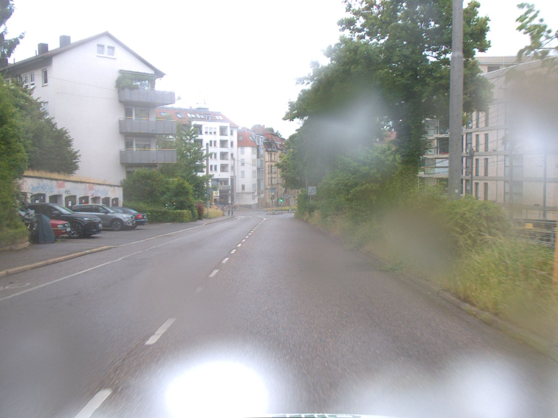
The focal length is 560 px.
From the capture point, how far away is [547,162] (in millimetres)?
58594

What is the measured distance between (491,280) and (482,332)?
5.84 feet

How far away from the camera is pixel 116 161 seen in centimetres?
5413

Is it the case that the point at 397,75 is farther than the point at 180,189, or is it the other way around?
the point at 180,189

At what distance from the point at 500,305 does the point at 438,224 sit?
453 centimetres

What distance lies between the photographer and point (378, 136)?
2873 cm

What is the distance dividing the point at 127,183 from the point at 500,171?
41712 millimetres

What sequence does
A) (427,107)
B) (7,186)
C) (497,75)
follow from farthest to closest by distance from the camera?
(7,186) → (427,107) → (497,75)

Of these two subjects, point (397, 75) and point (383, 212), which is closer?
point (397, 75)

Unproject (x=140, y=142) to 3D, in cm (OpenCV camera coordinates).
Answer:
(-1378, -625, 5602)

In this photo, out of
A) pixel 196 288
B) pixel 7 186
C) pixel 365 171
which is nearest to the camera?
pixel 196 288

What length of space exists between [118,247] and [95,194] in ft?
72.1

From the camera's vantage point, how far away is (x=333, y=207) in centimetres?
3056

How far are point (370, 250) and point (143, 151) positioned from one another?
1740 inches

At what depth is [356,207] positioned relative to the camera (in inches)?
925

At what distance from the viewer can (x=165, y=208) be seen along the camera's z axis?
2013 inches

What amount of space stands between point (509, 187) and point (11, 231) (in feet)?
193

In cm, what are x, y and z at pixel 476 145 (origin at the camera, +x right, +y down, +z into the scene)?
(2482, -763, 7025)

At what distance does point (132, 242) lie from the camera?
82.0ft

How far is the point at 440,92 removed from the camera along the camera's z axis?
50.2 feet

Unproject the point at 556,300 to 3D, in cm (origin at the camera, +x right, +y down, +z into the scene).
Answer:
(325, 102, 657)

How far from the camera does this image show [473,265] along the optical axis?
9.21 metres
